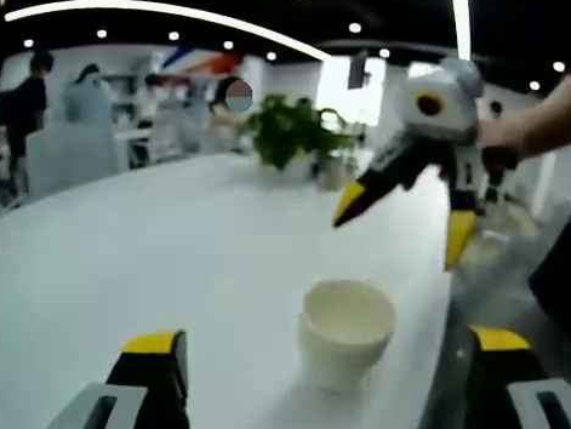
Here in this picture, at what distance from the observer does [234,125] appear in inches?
57.35

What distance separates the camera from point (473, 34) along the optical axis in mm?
2432

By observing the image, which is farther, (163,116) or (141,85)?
(141,85)

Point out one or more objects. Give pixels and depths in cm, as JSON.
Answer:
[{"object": "potted plant", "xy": [292, 137], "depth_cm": 77.6}, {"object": "white counter", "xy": [123, 276], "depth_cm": 35.7}, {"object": "paper cup", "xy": [347, 331], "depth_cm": 18.8}]

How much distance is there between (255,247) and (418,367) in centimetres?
34.2

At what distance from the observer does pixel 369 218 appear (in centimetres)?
64.2

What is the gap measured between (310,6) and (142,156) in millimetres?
3369

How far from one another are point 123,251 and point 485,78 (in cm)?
559.2

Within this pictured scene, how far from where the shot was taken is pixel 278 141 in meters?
0.79

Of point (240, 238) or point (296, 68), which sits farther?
point (296, 68)

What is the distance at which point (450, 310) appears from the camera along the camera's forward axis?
319 millimetres

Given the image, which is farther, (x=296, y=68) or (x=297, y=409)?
(x=296, y=68)

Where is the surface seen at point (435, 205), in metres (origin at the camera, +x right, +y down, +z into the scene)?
(0.524, -0.036, 0.796)

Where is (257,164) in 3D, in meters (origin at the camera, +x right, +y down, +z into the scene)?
(-0.128, -0.226, 1.148)

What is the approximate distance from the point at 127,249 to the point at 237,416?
379mm

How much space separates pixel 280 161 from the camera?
0.82m

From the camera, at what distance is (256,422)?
0.18m

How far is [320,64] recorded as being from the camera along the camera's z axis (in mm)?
5160
